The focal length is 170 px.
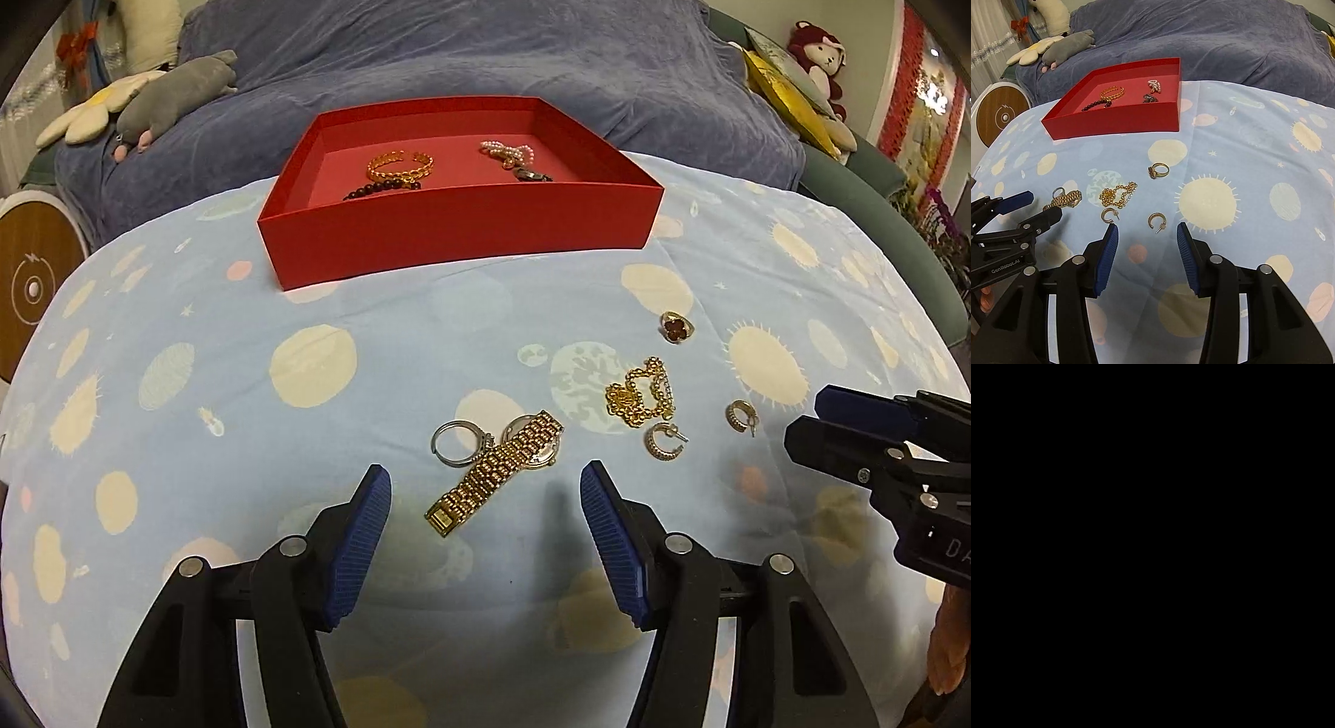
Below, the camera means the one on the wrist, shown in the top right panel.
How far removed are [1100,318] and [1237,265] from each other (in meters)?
0.13

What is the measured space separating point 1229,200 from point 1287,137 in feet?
0.52

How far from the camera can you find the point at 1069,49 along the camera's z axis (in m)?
0.81

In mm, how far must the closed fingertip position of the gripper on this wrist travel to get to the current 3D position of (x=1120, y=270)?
54

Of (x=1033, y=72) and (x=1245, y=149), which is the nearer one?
(x=1245, y=149)

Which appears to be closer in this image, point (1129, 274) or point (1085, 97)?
point (1129, 274)

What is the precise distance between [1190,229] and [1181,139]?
12.6cm

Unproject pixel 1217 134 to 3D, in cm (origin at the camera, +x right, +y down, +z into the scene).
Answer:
(9.1, -6.6, 22.2)

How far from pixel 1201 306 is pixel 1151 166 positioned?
162 mm

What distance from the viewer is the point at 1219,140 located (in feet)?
0.71

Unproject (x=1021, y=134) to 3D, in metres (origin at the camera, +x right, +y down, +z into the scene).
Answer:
(-0.356, -0.131, 0.355)

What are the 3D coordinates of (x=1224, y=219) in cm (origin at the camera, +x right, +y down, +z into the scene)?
(7.0, 3.7, 15.5)

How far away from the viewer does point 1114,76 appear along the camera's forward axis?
0.39m

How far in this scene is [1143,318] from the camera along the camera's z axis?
11.3 cm

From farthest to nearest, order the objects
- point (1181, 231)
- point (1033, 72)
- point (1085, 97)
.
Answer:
point (1033, 72) → point (1085, 97) → point (1181, 231)

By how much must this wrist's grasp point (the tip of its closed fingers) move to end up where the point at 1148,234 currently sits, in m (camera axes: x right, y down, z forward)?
(0.000, 0.014, 0.031)

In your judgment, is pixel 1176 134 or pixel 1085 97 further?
pixel 1085 97

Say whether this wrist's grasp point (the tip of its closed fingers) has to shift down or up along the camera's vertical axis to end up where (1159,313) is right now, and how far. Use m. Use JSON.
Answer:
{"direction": "down", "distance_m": 0.075}

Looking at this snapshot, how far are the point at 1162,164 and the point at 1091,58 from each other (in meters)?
0.92

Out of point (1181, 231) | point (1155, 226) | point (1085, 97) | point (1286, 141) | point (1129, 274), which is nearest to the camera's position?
point (1181, 231)

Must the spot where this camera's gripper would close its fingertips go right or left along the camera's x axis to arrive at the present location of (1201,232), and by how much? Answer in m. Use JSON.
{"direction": "right", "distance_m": 0.050}

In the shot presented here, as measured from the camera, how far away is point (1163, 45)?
635 millimetres

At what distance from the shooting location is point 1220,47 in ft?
1.84

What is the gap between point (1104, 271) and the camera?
7.9 cm

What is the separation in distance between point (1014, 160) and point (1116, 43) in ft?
3.37

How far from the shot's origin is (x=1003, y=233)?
0.10 m

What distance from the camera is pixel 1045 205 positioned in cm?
20.1
